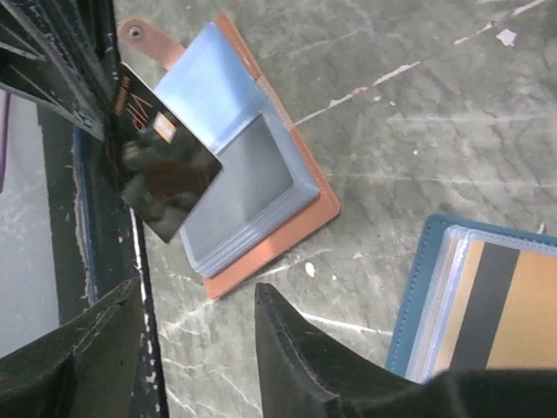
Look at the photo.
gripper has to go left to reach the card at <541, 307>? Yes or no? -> no
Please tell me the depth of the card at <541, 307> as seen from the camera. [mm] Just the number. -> 181
